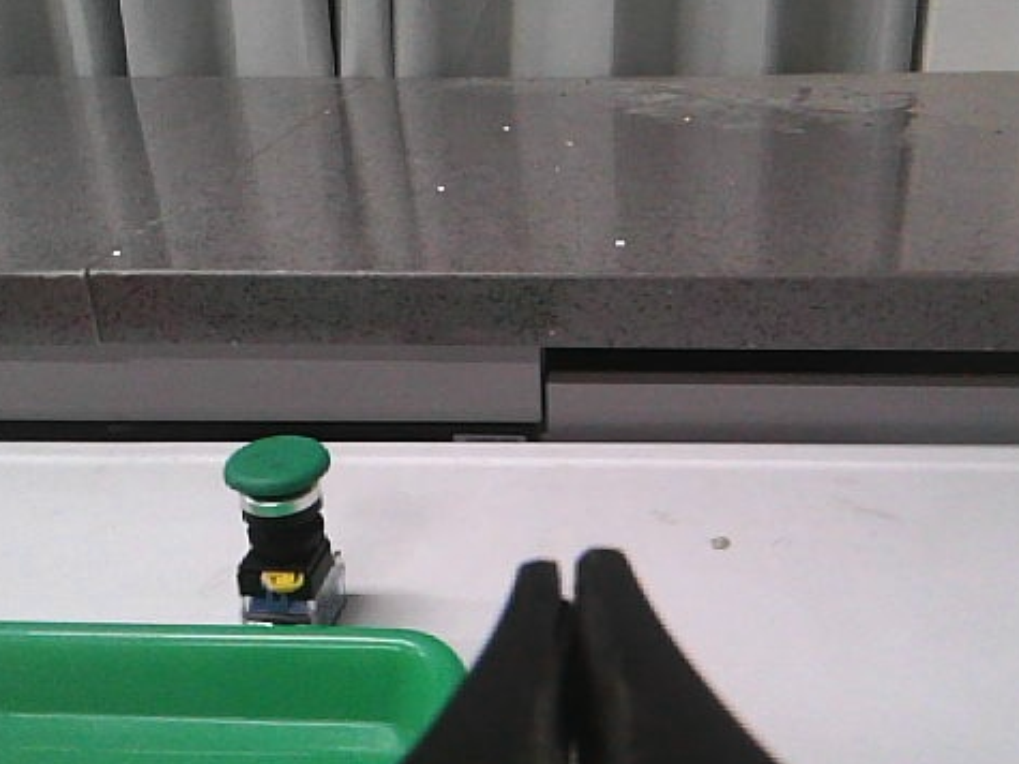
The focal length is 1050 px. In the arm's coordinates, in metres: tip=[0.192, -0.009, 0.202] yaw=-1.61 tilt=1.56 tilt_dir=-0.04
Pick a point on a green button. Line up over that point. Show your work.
Green button: pixel (284, 529)
Going straight down, the gripper lands: below the image
Gap right in the image: about -0.109 m
Gap up in the image: about 0.241 m
Image right, in the arm's axes = (cos(yaw), sin(yaw)) = (cos(-1.61), sin(-1.61)) = (-0.039, -0.999)
Image up, in the arm's axes = (-sin(yaw), cos(yaw)) = (0.999, -0.039)
Move = gap right * image right + gap up * image up = -0.109 * (-0.039, -0.999) + 0.241 * (0.999, -0.039) = (0.245, 0.099) m
Goal = tip + move = (0.192, -0.009) + (0.245, 0.099) = (0.437, 0.090) m
Length of the move = sqrt(0.245^2 + 0.099^2) = 0.264 m
Lined up to begin with (within 0.02 m)? 0.264 >= 0.02, so no
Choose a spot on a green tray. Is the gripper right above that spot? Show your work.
Green tray: pixel (142, 644)
Going straight down, the gripper lands: below the image
Gap right in the image: about -0.154 m
Gap up in the image: about 0.213 m
Image right, in the arm's axes = (cos(yaw), sin(yaw)) = (cos(-1.61), sin(-1.61)) = (-0.039, -0.999)
Image up, in the arm's axes = (-sin(yaw), cos(yaw)) = (0.999, -0.039)
Move = gap right * image right + gap up * image up = -0.154 * (-0.039, -0.999) + 0.213 * (0.999, -0.039) = (0.219, 0.146) m
Goal = tip + move = (0.192, -0.009) + (0.219, 0.146) = (0.411, 0.137) m
Length of the move = sqrt(0.219^2 + 0.146^2) = 0.263 m
Lined up (within 0.02 m)? 0.263 >= 0.02, so no
